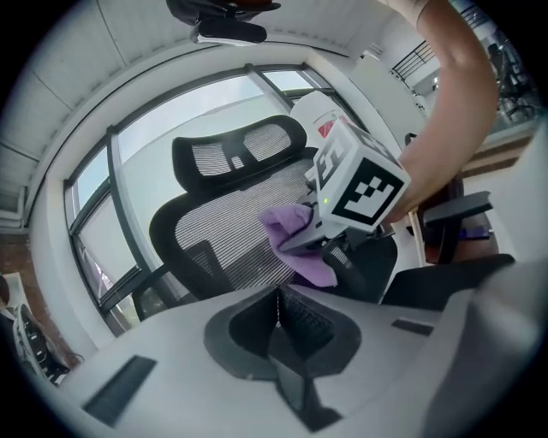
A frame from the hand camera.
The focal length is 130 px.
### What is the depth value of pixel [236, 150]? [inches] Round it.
about 12 inches

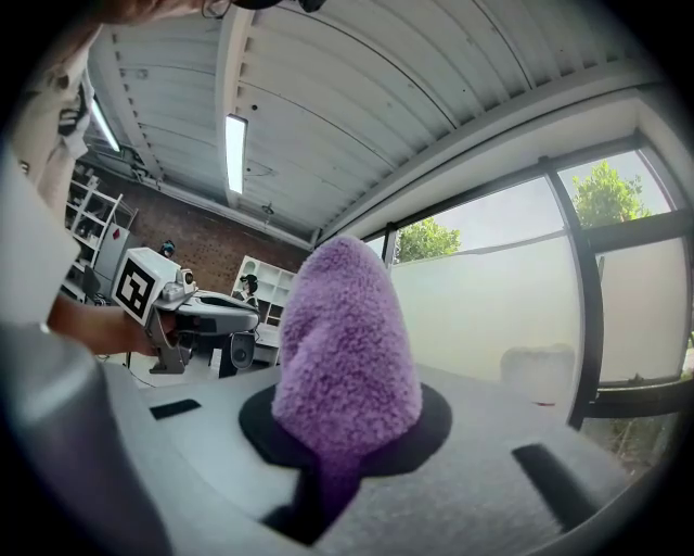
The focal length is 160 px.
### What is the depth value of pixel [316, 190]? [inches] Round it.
about 87 inches

